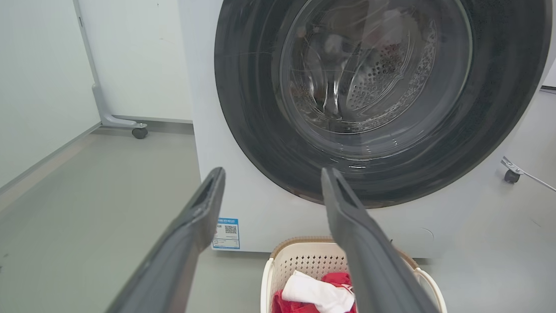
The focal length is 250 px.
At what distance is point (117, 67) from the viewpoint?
3.653 feet

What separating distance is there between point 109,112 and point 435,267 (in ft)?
5.021

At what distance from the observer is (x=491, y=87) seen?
39.1 centimetres

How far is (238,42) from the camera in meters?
0.366

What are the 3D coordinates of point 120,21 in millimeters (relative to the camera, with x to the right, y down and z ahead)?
(-663, -570, 1011)

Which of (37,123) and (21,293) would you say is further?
(37,123)

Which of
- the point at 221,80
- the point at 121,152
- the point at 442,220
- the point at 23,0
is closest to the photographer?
the point at 221,80

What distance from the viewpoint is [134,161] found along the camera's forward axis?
1017 millimetres

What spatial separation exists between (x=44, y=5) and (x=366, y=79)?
113.9 cm

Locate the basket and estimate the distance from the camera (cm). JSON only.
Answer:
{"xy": [311, 262], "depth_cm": 52.7}

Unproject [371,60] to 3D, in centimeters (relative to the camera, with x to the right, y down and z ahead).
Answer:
(16.1, -16.6, 43.1)

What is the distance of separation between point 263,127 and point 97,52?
1099mm

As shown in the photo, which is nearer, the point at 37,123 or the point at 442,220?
the point at 442,220

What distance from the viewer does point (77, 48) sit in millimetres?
1000

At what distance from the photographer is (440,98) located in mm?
439

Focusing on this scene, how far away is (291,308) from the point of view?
0.470m

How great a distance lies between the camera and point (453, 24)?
37.4 cm

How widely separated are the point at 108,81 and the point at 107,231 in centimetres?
81.1
